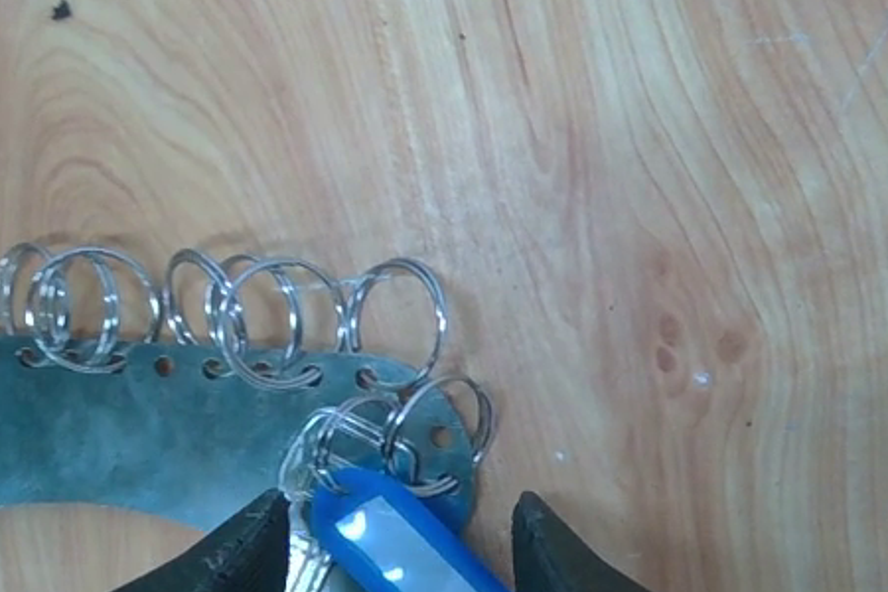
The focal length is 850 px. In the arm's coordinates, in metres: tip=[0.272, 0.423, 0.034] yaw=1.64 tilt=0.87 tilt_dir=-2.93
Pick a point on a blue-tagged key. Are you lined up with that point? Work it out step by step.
Blue-tagged key: at (401, 553)
Going straight down, the gripper lands at: (398, 510)
Offset right in the picture ≈ 0.001 m
Offset up in the picture ≈ -0.007 m
Picture right, in the arm's axes = (cos(yaw), sin(yaw)) = (cos(1.64), sin(1.64)) = (-0.069, 0.998)
Picture up, in the arm's axes = (-sin(yaw), cos(yaw)) = (-0.998, -0.069)
Move = offset right · picture right + offset up · picture up = 0.001 · (-0.069, 0.998) + (-0.007) · (-0.998, -0.069) = (0.007, 0.001) m
Goal = tip + move = (0.272, 0.423) + (0.007, 0.001) = (0.279, 0.424) m
Length of the move = √(0.007² + 0.001²) = 0.007 m
Lined up (within 0.02 m)? 0.007 < 0.02, so yes
